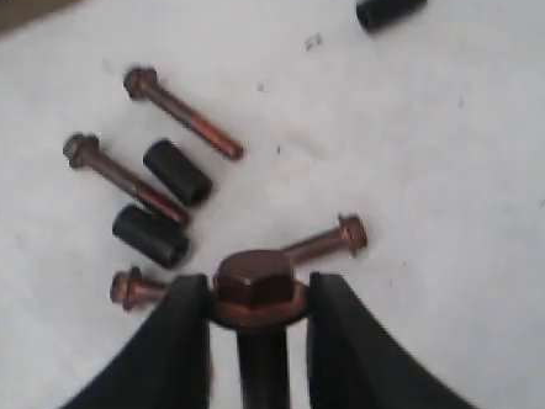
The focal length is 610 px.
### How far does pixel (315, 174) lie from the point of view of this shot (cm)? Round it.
30

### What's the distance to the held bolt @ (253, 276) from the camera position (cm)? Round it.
11

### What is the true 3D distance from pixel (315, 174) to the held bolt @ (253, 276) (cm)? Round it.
19

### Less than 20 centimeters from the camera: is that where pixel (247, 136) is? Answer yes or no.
No

